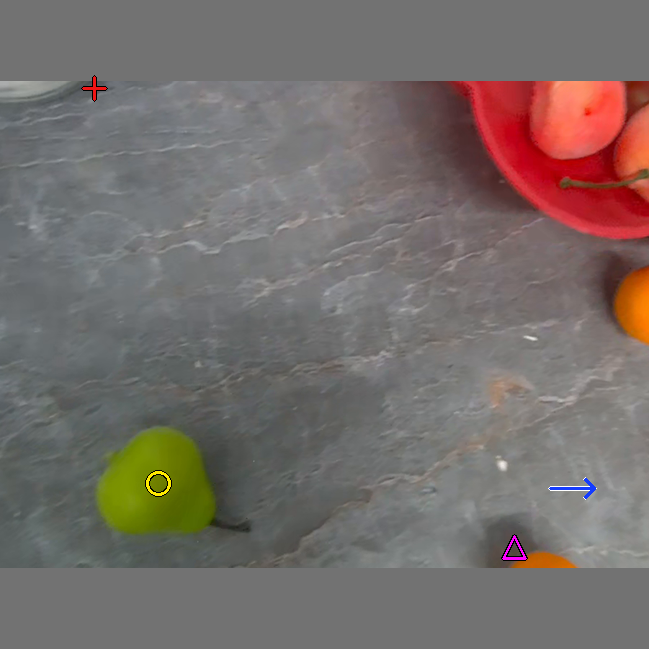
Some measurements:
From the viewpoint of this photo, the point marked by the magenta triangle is 17.7 cm away.
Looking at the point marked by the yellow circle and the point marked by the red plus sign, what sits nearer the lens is the point marked by the yellow circle.
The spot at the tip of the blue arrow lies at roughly 18.3 cm from the camera.
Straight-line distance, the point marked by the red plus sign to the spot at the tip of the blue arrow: 26.1 cm.
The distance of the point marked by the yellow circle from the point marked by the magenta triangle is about 13.0 cm.
